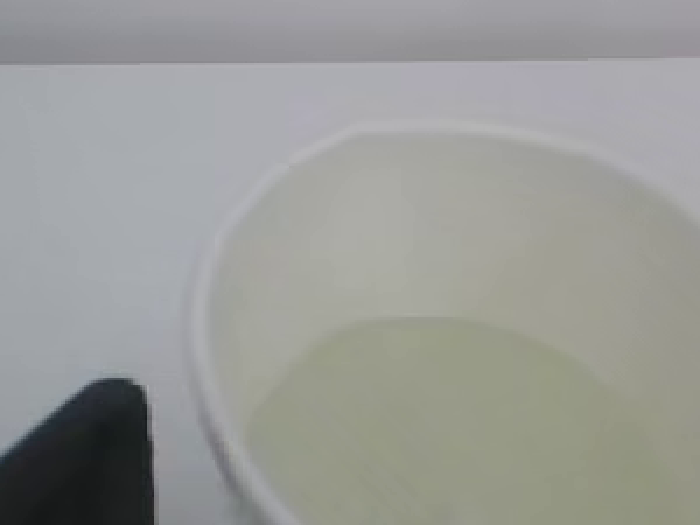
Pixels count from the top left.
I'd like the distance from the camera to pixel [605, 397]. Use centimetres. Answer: Approximately 18.4 cm
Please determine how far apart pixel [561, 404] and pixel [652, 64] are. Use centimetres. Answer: Approximately 26.1 cm
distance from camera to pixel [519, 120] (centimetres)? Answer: Approximately 37.7 cm
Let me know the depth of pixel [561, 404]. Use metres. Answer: Approximately 0.184 m
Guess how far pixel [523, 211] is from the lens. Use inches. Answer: Approximately 7.3 in
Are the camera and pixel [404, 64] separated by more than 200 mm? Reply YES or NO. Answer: YES
